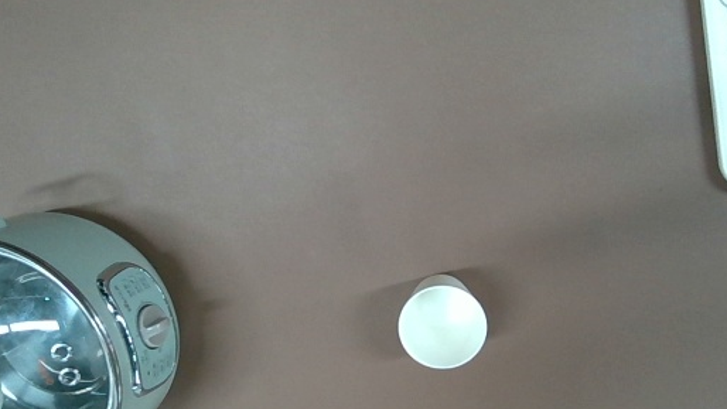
Q1. Estimate the camera's range to the white cup @ (440, 320). Tell me briefly.
A1. That's 48.3 cm.

Q2. need width of the white cup @ (440, 320)
Tell me briefly.
A2. The white cup @ (440, 320): about 7.6 cm.

